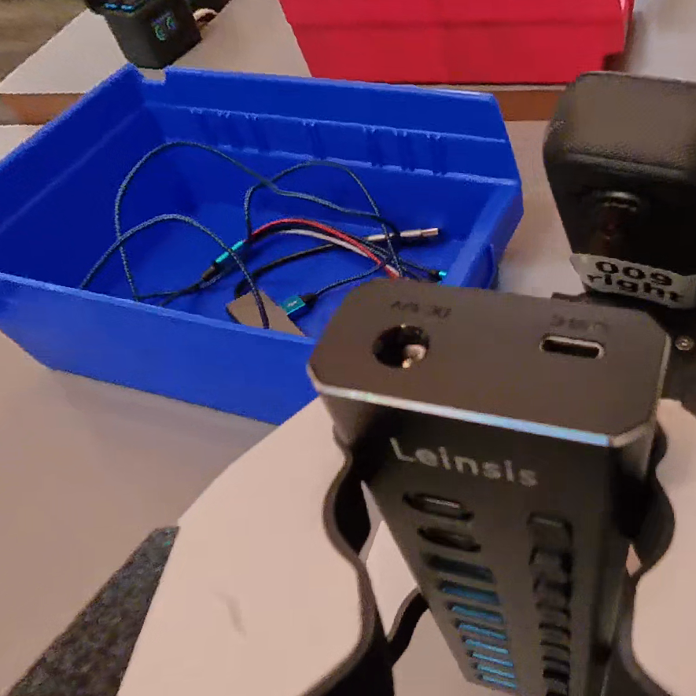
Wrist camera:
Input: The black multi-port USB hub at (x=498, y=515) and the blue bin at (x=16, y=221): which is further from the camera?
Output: The blue bin.
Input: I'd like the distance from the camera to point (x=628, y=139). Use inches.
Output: Around 5.4 inches.
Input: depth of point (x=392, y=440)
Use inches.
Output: Around 3.9 inches.
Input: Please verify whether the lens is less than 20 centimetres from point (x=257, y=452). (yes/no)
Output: Yes.
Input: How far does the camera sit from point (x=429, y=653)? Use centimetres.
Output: Around 27.7 centimetres.
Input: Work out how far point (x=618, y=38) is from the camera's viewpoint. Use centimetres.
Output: Around 52.0 centimetres.
